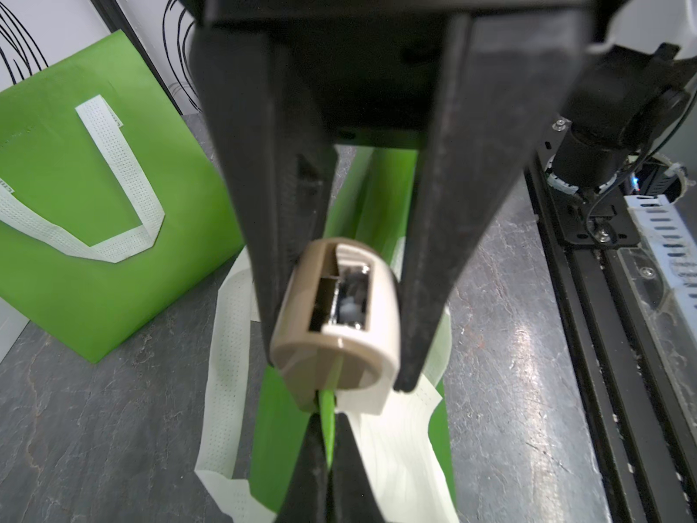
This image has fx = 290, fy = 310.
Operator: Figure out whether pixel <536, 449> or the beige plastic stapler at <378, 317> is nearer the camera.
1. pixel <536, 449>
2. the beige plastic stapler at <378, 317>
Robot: 2
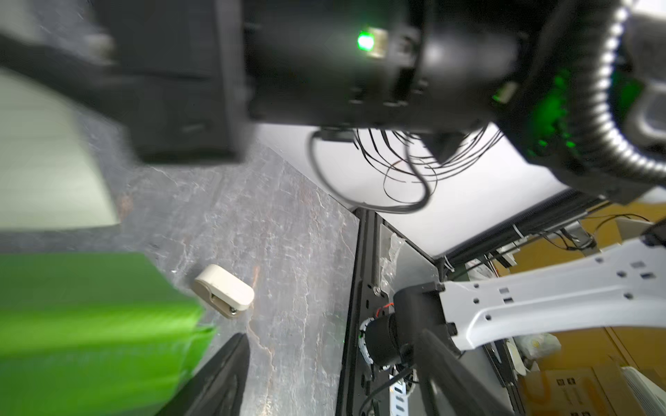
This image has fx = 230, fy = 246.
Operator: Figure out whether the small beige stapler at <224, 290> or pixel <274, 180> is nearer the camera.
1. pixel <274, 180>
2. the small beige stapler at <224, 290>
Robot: 2
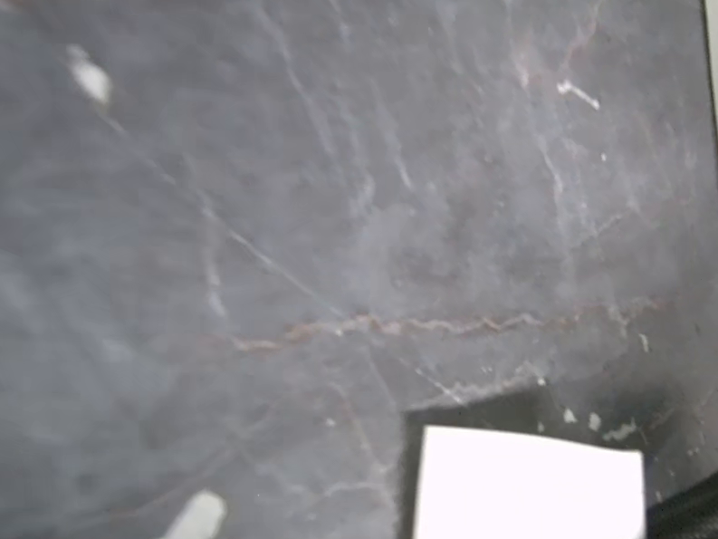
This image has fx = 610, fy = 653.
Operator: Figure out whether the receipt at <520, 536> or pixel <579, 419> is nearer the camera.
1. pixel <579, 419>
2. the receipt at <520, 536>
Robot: 2
